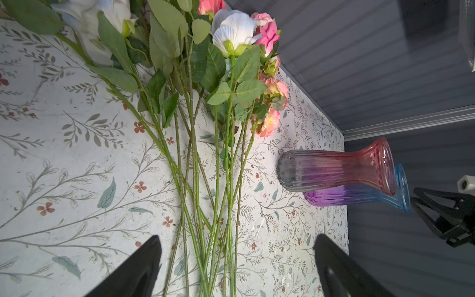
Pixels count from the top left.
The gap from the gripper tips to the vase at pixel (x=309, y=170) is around 322 millimetres.
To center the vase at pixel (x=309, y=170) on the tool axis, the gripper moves 164 millimetres to the right and 120 millimetres down.
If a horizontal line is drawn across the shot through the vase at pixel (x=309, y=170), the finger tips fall below it.
